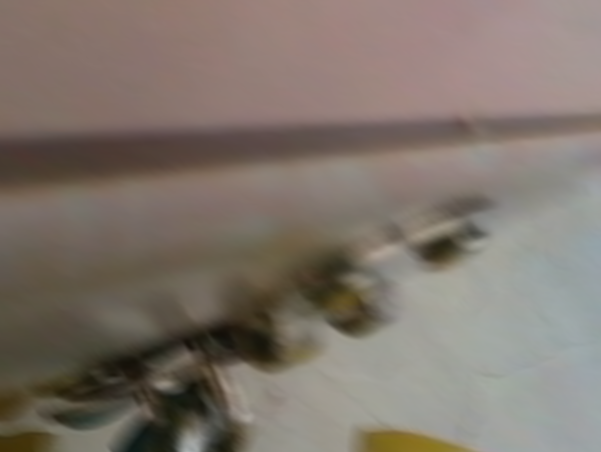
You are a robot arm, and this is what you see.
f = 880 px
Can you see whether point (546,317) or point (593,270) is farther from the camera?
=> Point (593,270), I'd say.
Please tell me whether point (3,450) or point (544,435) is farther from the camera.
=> Point (544,435).
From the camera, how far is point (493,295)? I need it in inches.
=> Roughly 10 inches from the viewpoint.
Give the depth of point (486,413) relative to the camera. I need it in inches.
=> Estimated at 9 inches.
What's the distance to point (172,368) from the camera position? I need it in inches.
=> About 3 inches.
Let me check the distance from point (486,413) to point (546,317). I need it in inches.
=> ~3 inches
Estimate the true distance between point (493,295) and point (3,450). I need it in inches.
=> Somewhere around 8 inches.
